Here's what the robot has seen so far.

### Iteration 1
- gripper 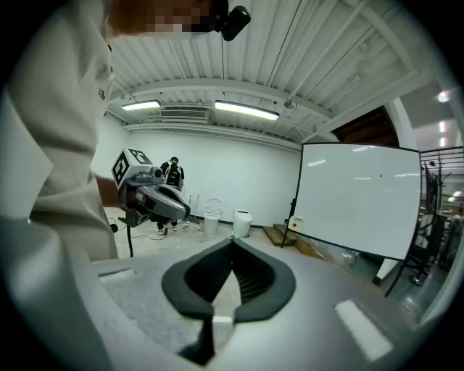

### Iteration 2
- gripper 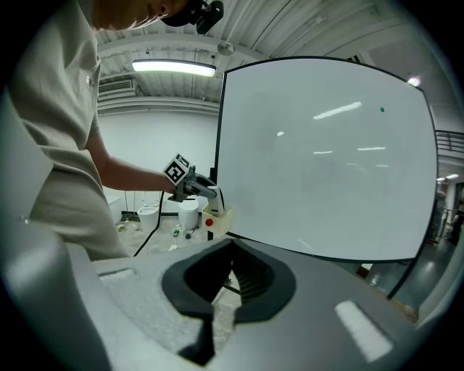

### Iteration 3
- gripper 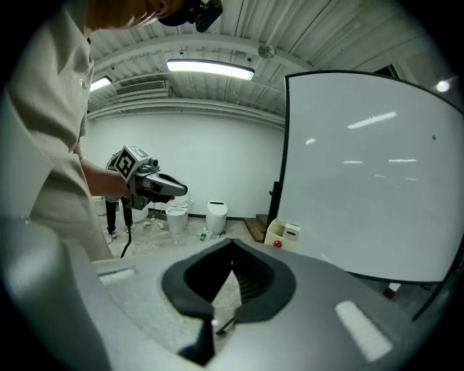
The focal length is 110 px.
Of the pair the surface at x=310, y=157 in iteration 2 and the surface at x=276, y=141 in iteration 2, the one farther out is the surface at x=276, y=141 in iteration 2.
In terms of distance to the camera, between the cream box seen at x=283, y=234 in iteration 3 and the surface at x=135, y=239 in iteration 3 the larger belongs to the surface at x=135, y=239 in iteration 3.
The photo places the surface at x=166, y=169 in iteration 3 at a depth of 2.3 metres.
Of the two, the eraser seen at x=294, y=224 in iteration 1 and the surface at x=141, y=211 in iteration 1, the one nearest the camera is the surface at x=141, y=211 in iteration 1.
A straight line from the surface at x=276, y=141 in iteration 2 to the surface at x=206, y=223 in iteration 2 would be 0.4 metres long.
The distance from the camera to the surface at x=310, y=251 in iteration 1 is 1.6 metres.
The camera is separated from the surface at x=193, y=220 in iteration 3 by 2.3 metres.
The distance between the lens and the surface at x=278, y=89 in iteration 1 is 1.4 metres.
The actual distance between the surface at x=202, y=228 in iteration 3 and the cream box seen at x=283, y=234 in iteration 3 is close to 2.1 metres.
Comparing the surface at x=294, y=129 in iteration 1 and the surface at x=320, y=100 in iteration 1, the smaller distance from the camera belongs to the surface at x=320, y=100 in iteration 1.
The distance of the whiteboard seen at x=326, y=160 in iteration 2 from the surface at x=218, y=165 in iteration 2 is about 0.5 metres.
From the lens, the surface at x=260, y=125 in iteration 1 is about 2.7 metres away.
